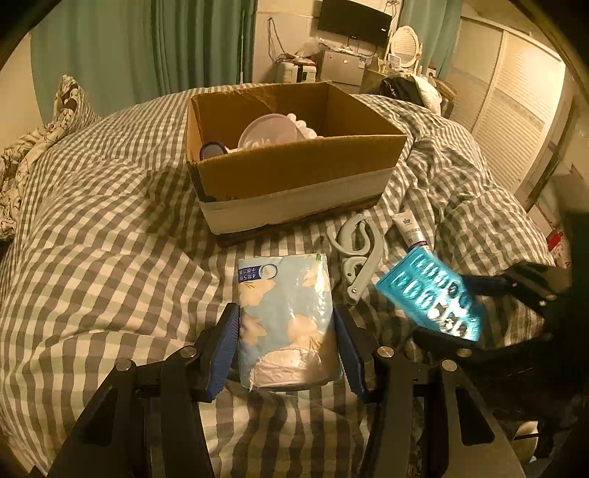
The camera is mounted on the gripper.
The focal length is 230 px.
Seen from the camera, the point at (357, 176) lies at a depth of 8.6 in.
In this image, the depth of the point at (426, 125) is roughly 17.9 in.
Seen from the camera, of the point at (138, 316) and the point at (431, 116) the further one is the point at (431, 116).
